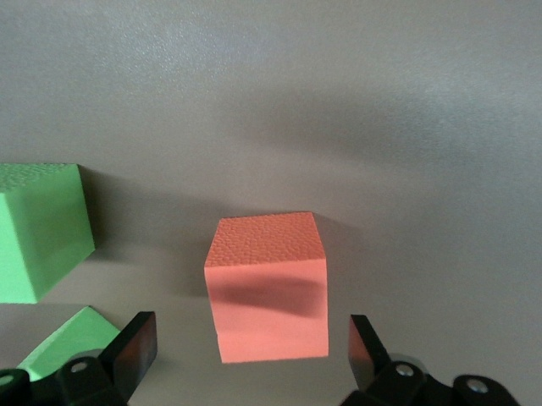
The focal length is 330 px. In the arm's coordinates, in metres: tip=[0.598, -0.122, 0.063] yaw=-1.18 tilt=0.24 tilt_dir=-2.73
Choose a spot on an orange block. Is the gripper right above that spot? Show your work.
Orange block: at (267, 288)
Spot straight below the gripper: (253, 320)
Error right in the image ≈ 0.007 m
Error up in the image ≈ 0.020 m
Image right, in the arm's axes = (cos(yaw), sin(yaw)) = (cos(-1.18), sin(-1.18)) = (0.381, -0.925)
Image up, in the arm's axes = (-sin(yaw), cos(yaw)) = (0.925, 0.381)
Move = error right * image right + error up * image up = 0.007 * (0.381, -0.925) + 0.020 * (0.925, 0.381) = (0.021, 0.001) m
New position = tip + move = (0.598, -0.122) + (0.021, 0.001) = (0.619, -0.121) m
Length of the move = sqrt(0.021^2 + 0.001^2) = 0.021 m
Lined up (within 0.02 m)? 0.021 >= 0.02, so no
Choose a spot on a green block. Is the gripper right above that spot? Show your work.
Green block: at (39, 228)
Spot straight below the gripper: (253, 320)
Error right in the image ≈ -0.110 m
Error up in the image ≈ 0.048 m
Image right, in the arm's axes = (cos(yaw), sin(yaw)) = (cos(-1.18), sin(-1.18)) = (0.381, -0.925)
Image up, in the arm's axes = (-sin(yaw), cos(yaw)) = (0.925, 0.381)
Move = error right * image right + error up * image up = -0.110 * (0.381, -0.925) + 0.048 * (0.925, 0.381) = (0.002, 0.120) m
New position = tip + move = (0.598, -0.122) + (0.002, 0.120) = (0.600, -0.002) m
Length of the move = sqrt(0.002^2 + 0.120^2) = 0.120 m
Lined up (within 0.02 m)? 0.120 >= 0.02, so no
